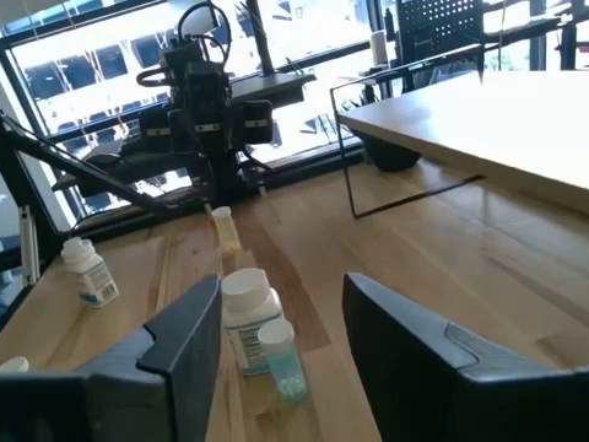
What translation of the gripper, in its own frame, lands the fingertips on the white labelled bottle at (246, 314)?
Left 0.5 inches, down 4.8 inches and forward 6.7 inches
